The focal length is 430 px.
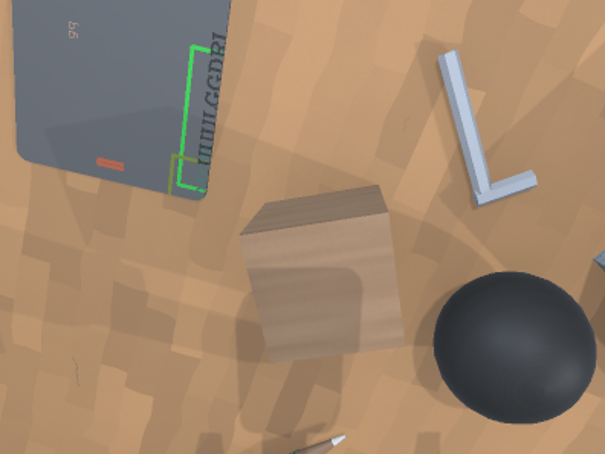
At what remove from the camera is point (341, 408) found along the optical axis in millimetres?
145

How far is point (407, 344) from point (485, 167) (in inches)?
2.34

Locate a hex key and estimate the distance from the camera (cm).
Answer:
[472,138], 11.3 cm

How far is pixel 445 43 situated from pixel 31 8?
105mm

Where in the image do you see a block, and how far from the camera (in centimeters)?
(324, 275), 9.7 centimeters

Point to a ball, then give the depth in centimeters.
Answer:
(515, 347), 9.3 centimeters

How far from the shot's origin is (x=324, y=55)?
11.6cm

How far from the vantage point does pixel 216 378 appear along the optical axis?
146mm

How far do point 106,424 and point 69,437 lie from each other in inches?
0.65

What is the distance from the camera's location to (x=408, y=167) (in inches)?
4.76

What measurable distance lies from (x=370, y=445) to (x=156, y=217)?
0.348ft

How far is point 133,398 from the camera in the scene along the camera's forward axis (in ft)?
0.50

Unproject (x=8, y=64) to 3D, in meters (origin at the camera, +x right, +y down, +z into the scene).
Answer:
(-0.077, -0.042, 0.125)

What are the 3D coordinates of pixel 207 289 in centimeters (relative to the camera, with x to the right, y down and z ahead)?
(-3.0, 2.0, 13.7)

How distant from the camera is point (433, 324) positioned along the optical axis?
0.435ft

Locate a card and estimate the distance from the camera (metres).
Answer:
[121, 35], 0.119 metres

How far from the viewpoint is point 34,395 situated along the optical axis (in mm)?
155

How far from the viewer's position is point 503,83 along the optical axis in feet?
0.37
